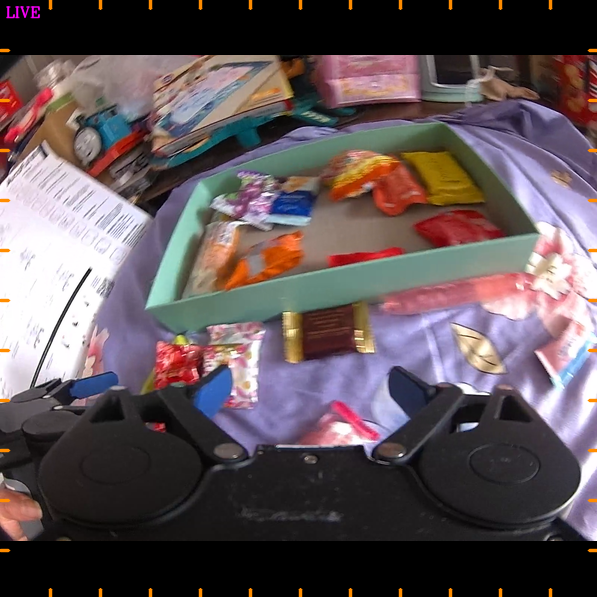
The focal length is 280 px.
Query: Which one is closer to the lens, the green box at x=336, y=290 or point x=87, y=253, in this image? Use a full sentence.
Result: Looking at the green box at x=336, y=290 and point x=87, y=253, the camera sits closer to the green box at x=336, y=290.
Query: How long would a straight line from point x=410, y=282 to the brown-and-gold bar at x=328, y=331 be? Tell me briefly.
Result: Straight-line distance, point x=410, y=282 to the brown-and-gold bar at x=328, y=331: 0.080 m.
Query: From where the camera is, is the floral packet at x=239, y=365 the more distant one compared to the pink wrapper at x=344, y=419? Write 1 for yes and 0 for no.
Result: 1
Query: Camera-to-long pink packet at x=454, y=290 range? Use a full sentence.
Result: The camera is separated from the long pink packet at x=454, y=290 by 0.215 m.
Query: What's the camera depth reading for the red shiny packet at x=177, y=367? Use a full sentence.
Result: From where the picture was taken, the red shiny packet at x=177, y=367 is about 0.241 m away.
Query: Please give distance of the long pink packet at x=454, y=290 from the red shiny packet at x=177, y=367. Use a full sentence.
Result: As the crow flies, the long pink packet at x=454, y=290 to the red shiny packet at x=177, y=367 is 0.264 m.
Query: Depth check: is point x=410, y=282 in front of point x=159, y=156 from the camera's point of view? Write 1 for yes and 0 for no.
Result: 1
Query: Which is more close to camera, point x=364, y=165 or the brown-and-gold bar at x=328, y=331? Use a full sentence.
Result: Of point x=364, y=165 and the brown-and-gold bar at x=328, y=331, the one in front from the camera's view is the brown-and-gold bar at x=328, y=331.
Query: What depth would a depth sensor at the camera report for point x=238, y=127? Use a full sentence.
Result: The distance from the camera to point x=238, y=127 is 0.484 m.
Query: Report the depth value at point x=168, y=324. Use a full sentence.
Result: In camera coordinates, point x=168, y=324 has a depth of 0.274 m.
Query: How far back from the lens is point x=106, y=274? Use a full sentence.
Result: In this image, the depth of point x=106, y=274 is roughly 0.482 m.
